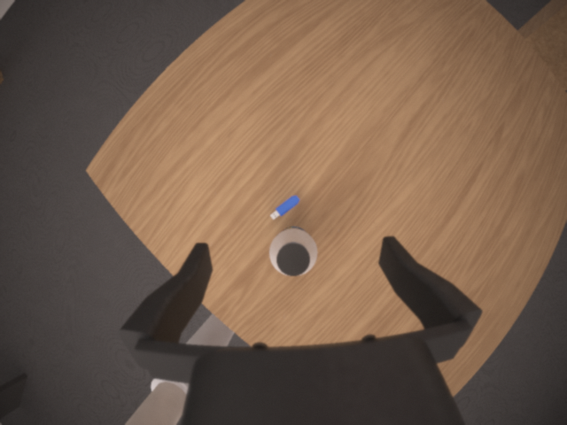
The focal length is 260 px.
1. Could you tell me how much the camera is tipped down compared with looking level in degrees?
87°
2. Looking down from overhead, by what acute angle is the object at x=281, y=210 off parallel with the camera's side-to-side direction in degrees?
37°
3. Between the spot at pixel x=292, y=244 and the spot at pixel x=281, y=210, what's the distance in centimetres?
15.6 centimeters
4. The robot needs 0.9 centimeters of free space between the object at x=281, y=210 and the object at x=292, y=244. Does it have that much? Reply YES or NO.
YES
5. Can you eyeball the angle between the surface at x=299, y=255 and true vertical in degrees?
90°
